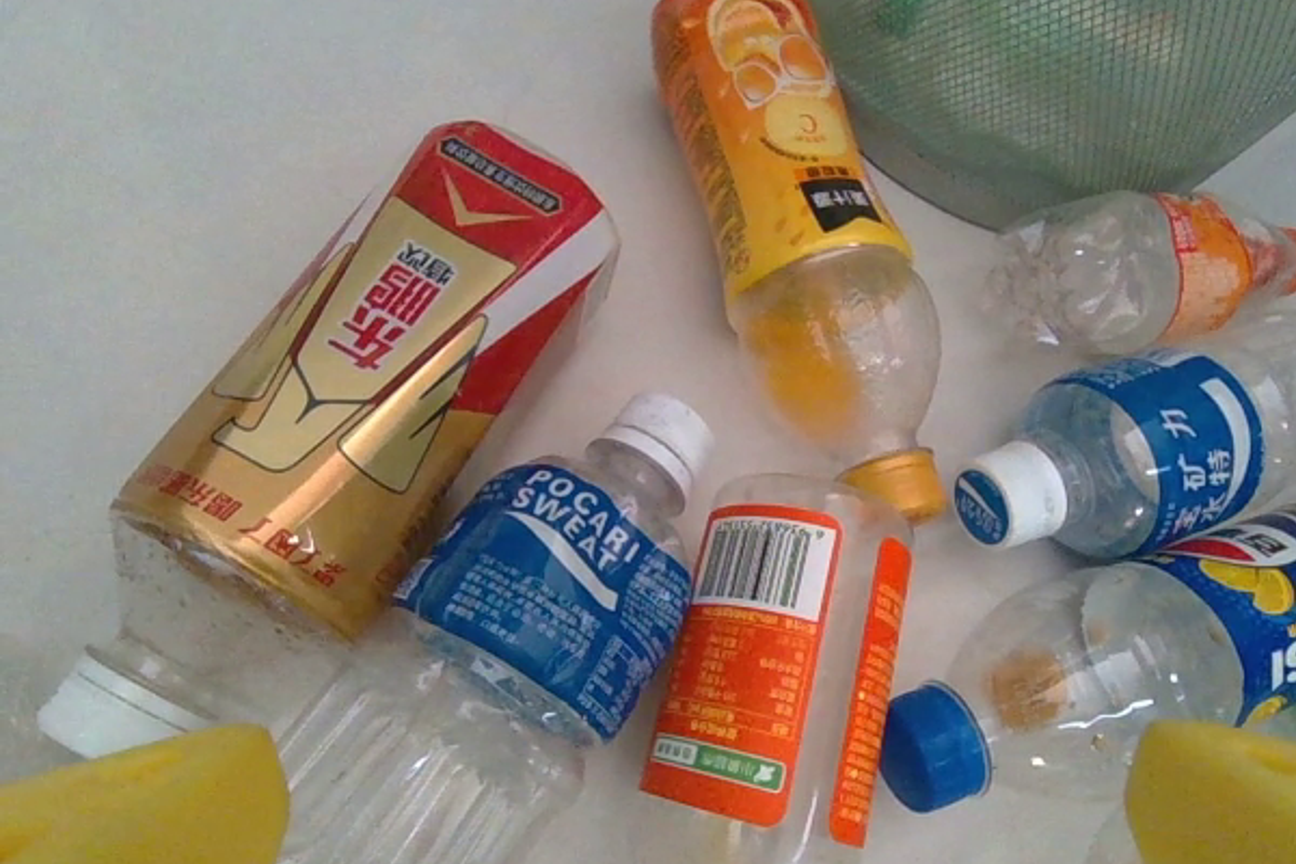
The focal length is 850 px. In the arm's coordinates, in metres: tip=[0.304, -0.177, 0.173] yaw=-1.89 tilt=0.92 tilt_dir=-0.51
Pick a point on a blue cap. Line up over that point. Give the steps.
Blue cap: at (934, 763)
Going straight down, the gripper lands at: (567, 822)
Offset right in the picture ≈ 0.089 m
Offset up in the picture ≈ 0.012 m
Picture right, in the arm's axes = (cos(yaw), sin(yaw)) = (cos(-1.89), sin(-1.89)) = (-0.314, -0.949)
Picture up, in the arm's axes = (-sin(yaw), cos(yaw)) = (0.949, -0.314)
Move = offset right · picture right + offset up · picture up = 0.089 · (-0.314, -0.949) + 0.012 · (0.949, -0.314) = (-0.017, -0.088) m
Target = tip + move = (0.304, -0.177) + (-0.017, -0.088) = (0.287, -0.265) m
Length of the move = √((-0.017)² + (-0.088)²) = 0.090 m
Lined up before the move (within 0.02 m)? 0.090 ≥ 0.02, so no
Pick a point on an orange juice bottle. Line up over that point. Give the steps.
Orange juice bottle: at (832, 312)
Going straight down, the gripper lands at: (567, 822)
Offset right in the picture ≈ 0.066 m
Offset up in the picture ≈ 0.140 m
Picture right, in the arm's axes = (cos(yaw), sin(yaw)) = (cos(-1.89), sin(-1.89)) = (-0.314, -0.949)
Picture up, in the arm's axes = (-sin(yaw), cos(yaw)) = (0.949, -0.314)
Move = offset right · picture right + offset up · picture up = 0.066 · (-0.314, -0.949) + 0.140 · (0.949, -0.314) = (0.112, -0.107) m
Target = tip + move = (0.304, -0.177) + (0.112, -0.107) = (0.416, -0.284) m
Length of the move = √(0.112² + (-0.107)²) = 0.155 m
Lined up before the move (within 0.02 m)? 0.155 ≥ 0.02, so no
